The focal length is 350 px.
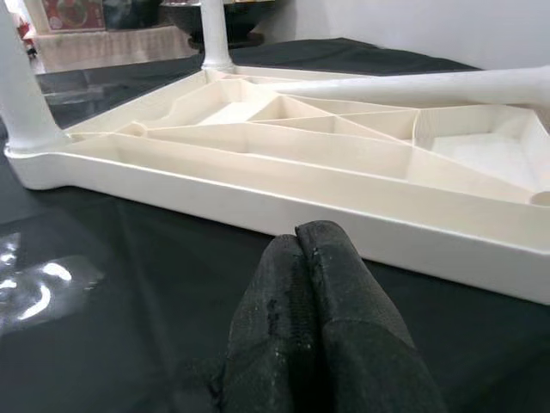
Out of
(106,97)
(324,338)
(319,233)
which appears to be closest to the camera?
(324,338)

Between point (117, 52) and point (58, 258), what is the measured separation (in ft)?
4.197

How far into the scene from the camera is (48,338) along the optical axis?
201mm

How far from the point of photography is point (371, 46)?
913 mm

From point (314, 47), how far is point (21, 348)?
2.967 ft

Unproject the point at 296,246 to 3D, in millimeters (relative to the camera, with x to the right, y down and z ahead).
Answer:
(4, 9, 82)

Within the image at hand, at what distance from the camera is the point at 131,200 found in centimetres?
31.4

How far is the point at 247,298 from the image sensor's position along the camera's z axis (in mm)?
71

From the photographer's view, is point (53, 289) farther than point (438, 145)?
No

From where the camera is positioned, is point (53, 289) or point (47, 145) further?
point (47, 145)

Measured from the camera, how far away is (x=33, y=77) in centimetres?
31.5

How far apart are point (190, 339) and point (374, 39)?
0.909 m

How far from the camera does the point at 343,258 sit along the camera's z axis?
7.4 centimetres

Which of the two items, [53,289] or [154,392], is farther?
[53,289]

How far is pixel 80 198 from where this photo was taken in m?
0.322

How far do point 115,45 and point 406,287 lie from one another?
4.650ft

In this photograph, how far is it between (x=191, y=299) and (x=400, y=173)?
0.183 meters

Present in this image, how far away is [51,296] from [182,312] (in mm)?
91

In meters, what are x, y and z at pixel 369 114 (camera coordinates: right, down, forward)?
(0.093, -0.094, 0.355)

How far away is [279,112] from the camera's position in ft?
1.329

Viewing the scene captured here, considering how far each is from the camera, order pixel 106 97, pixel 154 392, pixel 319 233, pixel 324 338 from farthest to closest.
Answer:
pixel 106 97, pixel 154 392, pixel 319 233, pixel 324 338

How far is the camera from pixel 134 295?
0.225 metres

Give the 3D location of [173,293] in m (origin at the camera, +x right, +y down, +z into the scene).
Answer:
(-0.068, 0.056, 0.225)
